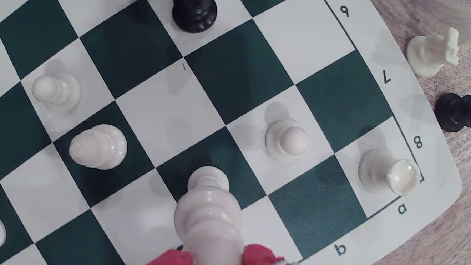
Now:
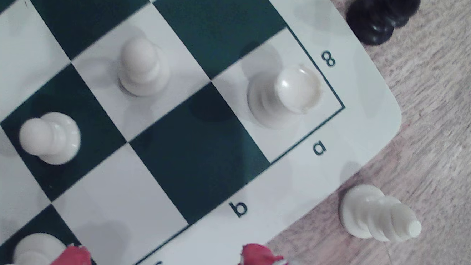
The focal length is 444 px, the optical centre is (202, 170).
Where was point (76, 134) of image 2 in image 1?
[226, 186]
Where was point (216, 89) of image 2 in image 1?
[337, 160]
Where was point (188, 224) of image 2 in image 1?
[303, 258]
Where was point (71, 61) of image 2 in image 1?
[225, 125]
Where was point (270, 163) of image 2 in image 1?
[367, 217]
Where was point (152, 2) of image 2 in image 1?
[295, 84]
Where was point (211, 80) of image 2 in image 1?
[334, 153]
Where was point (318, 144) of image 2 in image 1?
[402, 206]
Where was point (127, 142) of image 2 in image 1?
[267, 195]
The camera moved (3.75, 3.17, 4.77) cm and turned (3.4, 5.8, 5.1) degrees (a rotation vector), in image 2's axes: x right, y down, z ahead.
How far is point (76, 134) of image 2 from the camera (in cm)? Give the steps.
In image 1: (226, 186)
Lens distortion: too large to triangulate
Depth by eye ≈ 15.0 cm
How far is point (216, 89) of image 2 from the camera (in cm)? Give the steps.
In image 1: (337, 160)
Lens distortion: too large to triangulate
Depth by eye ≈ 15.6 cm
